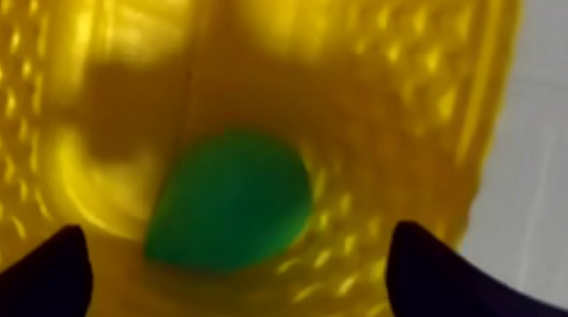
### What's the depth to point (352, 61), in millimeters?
Approx. 216mm.

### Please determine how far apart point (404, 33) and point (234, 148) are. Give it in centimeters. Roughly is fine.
Approx. 9cm.

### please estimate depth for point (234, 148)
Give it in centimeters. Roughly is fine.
Approx. 21cm.

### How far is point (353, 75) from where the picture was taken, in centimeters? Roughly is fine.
Approx. 22cm.

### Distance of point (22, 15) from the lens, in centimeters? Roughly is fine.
Approx. 16cm.

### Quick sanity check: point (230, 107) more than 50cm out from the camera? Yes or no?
No.

